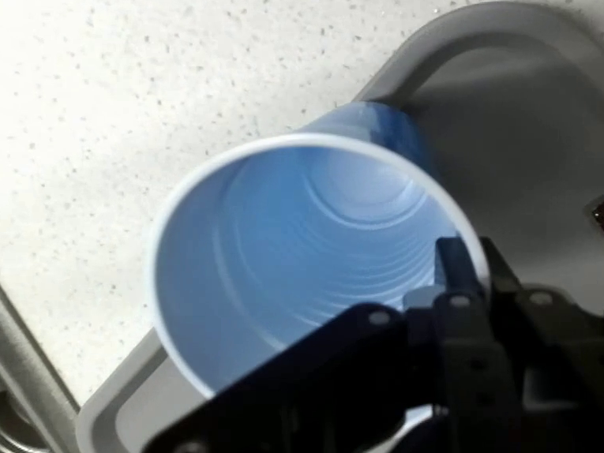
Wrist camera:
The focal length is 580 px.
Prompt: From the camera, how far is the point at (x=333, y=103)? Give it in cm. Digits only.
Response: 28.1

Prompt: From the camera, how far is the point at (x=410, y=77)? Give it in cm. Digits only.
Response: 25.1

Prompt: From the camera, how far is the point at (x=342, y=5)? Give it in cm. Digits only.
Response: 25.8

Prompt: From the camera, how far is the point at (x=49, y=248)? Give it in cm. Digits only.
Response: 36.0

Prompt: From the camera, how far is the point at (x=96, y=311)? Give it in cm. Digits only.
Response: 37.6

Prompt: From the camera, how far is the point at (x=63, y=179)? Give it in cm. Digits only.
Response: 33.5

